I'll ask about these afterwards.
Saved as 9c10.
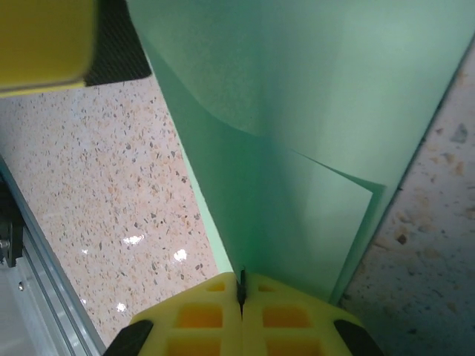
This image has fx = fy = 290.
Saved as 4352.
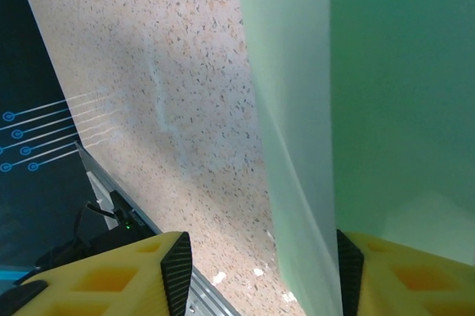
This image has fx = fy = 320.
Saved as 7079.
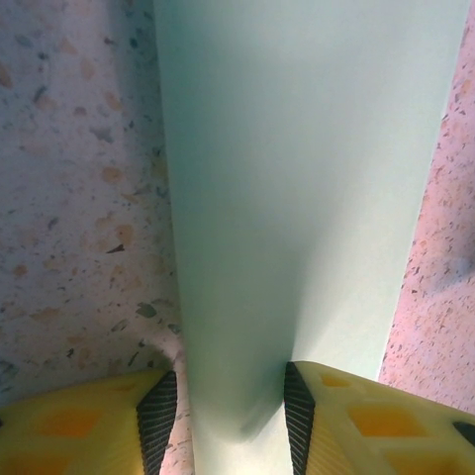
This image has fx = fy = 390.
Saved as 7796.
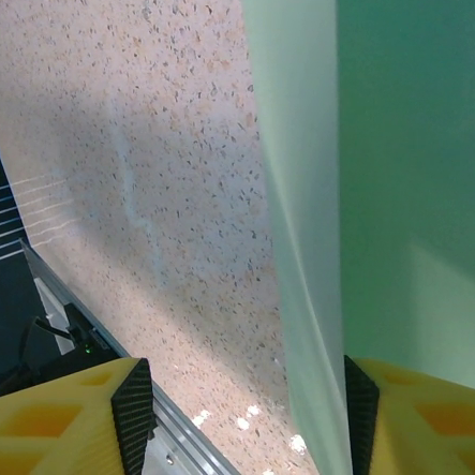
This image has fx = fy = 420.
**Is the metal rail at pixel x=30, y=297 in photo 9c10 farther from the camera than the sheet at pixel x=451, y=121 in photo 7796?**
yes

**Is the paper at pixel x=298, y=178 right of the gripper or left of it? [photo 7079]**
right

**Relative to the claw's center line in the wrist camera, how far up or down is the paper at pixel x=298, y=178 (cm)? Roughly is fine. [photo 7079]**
up 5 cm

